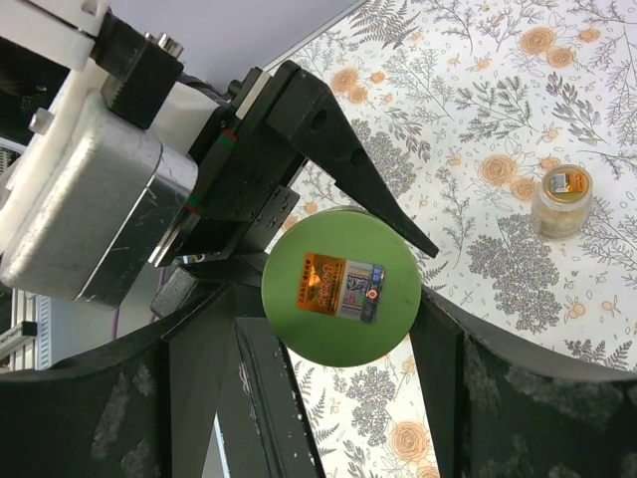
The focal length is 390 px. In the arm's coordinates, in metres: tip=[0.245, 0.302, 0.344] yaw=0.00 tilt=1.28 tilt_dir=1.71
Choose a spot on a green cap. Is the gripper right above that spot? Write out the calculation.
Green cap: pixel (340, 287)
Going straight down, the gripper lands at: (317, 293)
Offset right in the picture: about 0.019 m
Offset up in the picture: about -0.006 m
Picture right, in the arm's axes = (cos(yaw), sin(yaw)) = (cos(0.00), sin(0.00)) = (1.000, 0.000)
Picture up, in the arm's axes = (-sin(yaw), cos(yaw)) = (0.000, 1.000)
Move = offset right * picture right + offset up * picture up = 0.019 * (1.000, 0.000) + (-0.006) * (0.000, 1.000) = (0.019, -0.006) m
New position = tip + move = (0.245, 0.302) + (0.019, -0.006) = (0.264, 0.296) m
Distance to move = sqrt(0.019^2 + (-0.006)^2) = 0.01992 m
Lined up (within 0.02 m)? 0.01992 < 0.02, so yes
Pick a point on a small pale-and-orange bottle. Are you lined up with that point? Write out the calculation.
Small pale-and-orange bottle: pixel (562, 199)
Going straight down, the gripper lands at: (317, 293)
Offset right in the picture: about 0.130 m
Offset up in the picture: about 0.122 m
Picture right, in the arm's axes = (cos(yaw), sin(yaw)) = (cos(0.00), sin(0.00)) = (1.000, 0.000)
Picture up, in the arm's axes = (-sin(yaw), cos(yaw)) = (0.000, 1.000)
Move = offset right * picture right + offset up * picture up = 0.130 * (1.000, 0.000) + 0.122 * (0.000, 1.000) = (0.130, 0.122) m
New position = tip + move = (0.245, 0.302) + (0.130, 0.122) = (0.375, 0.424) m
Distance to move = sqrt(0.130^2 + 0.122^2) = 0.178 m
Lined up (within 0.02 m)? 0.178 >= 0.02, so no
